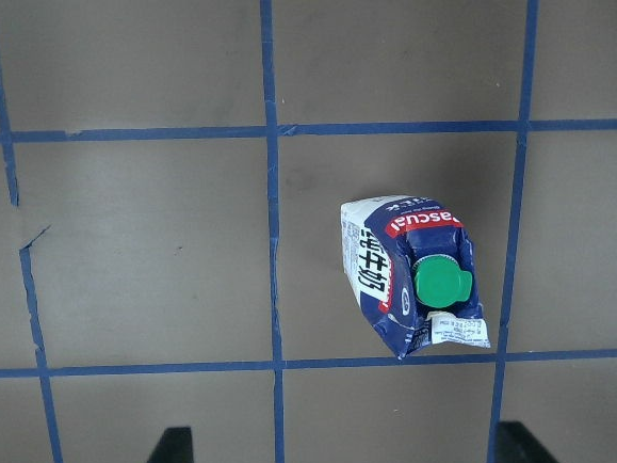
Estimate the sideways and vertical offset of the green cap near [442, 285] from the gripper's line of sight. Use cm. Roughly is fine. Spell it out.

Seven centimetres to the right, then two centimetres up

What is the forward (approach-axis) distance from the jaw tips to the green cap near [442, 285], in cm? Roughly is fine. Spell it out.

Fifteen centimetres

